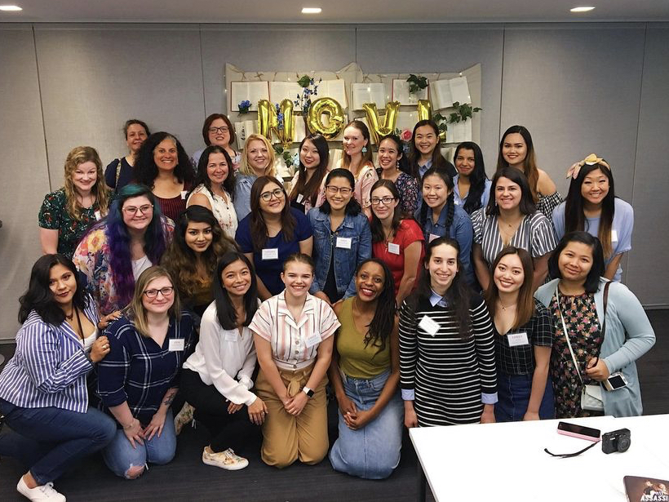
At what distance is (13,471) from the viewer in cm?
303

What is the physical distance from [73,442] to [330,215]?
1912 millimetres

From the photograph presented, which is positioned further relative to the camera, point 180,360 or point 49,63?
point 49,63

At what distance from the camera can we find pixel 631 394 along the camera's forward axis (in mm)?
2670

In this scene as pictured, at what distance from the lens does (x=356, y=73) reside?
15.7ft

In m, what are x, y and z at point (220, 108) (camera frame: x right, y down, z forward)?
(-0.99, -1.24, 4.72)

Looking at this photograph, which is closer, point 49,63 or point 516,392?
point 516,392

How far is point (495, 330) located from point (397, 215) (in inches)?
38.3

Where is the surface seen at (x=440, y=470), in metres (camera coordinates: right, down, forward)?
(0.37, 0.75, 1.87)

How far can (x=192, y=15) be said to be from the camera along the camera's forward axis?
14.0 feet

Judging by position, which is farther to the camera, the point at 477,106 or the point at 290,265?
the point at 477,106

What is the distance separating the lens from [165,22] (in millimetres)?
4500

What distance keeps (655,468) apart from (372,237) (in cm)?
198

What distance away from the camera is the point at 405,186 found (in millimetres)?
3889

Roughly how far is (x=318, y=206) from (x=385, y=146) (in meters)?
0.68

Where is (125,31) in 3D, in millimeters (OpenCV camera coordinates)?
(-1733, -1817, 4508)

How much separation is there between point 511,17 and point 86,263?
156 inches

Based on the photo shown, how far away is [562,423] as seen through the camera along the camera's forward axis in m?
2.10

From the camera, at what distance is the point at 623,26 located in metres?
5.00

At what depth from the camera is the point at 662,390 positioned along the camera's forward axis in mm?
3811

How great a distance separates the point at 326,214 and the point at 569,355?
1.63 meters
